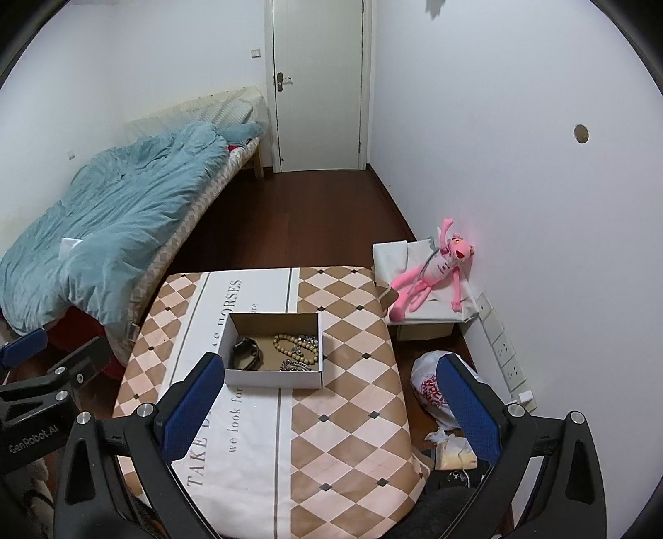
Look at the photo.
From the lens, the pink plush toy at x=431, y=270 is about 91.2 centimeters away.
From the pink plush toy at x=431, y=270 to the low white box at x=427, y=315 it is 18.0 centimeters.
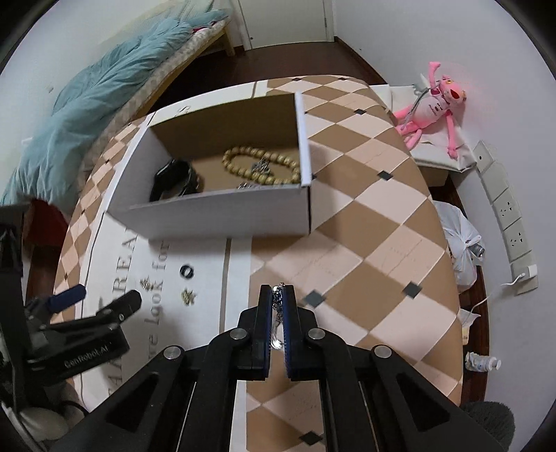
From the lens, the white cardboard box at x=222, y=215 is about 15.7 centimeters away.
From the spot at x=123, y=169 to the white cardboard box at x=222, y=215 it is 12.6 centimeters.
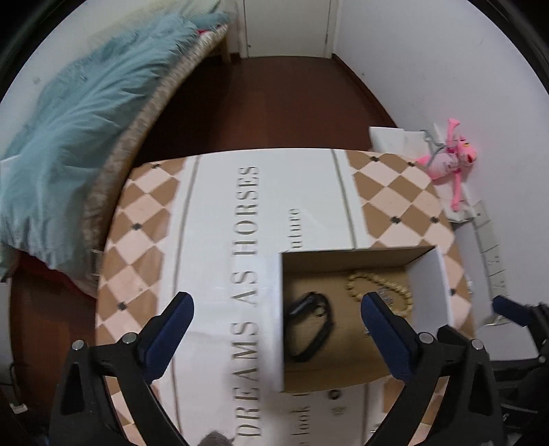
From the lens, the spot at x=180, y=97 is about 123.0 centimeters away.
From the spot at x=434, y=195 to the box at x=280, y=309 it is 34.1 centimeters.
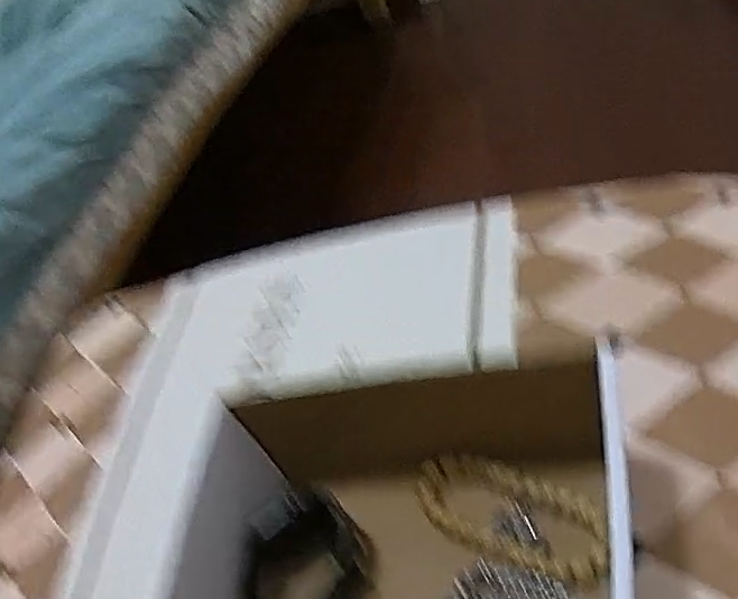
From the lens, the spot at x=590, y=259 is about 39.9 centimeters away.
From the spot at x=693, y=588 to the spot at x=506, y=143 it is 126.3 centimeters.
